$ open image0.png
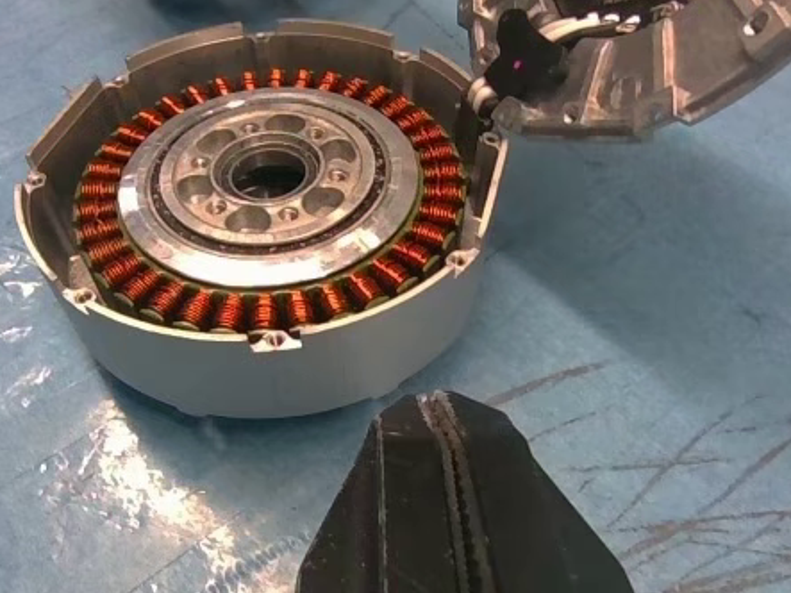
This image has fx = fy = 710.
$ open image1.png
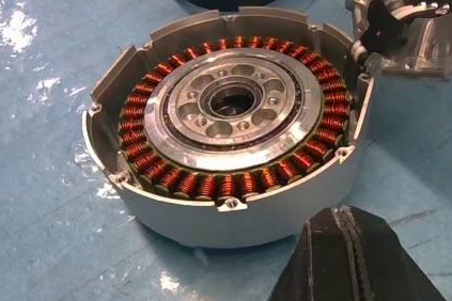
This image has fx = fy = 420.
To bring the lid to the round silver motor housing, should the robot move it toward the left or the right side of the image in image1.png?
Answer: left
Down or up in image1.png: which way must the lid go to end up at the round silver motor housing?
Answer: down
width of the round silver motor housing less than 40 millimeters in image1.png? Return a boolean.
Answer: false
